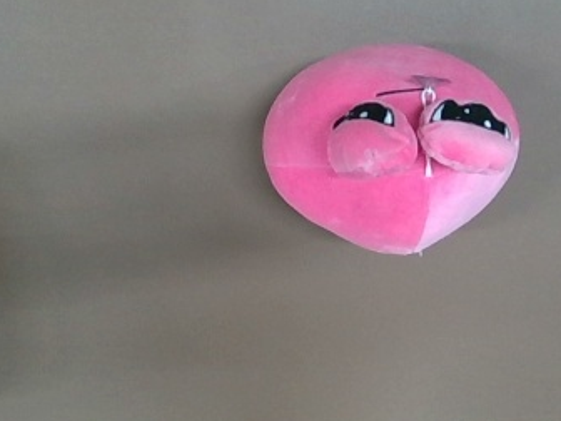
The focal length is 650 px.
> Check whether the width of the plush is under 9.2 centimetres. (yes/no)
No.
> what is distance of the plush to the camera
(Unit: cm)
36.0 centimetres.
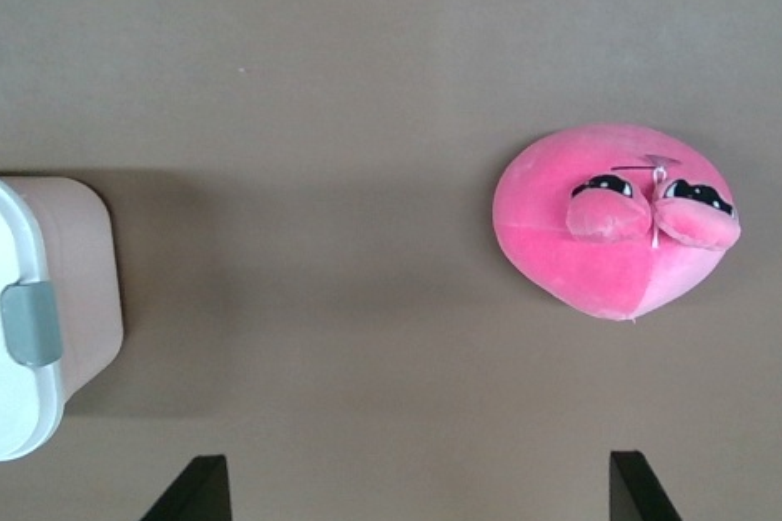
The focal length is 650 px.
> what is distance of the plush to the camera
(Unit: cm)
38.9 centimetres.
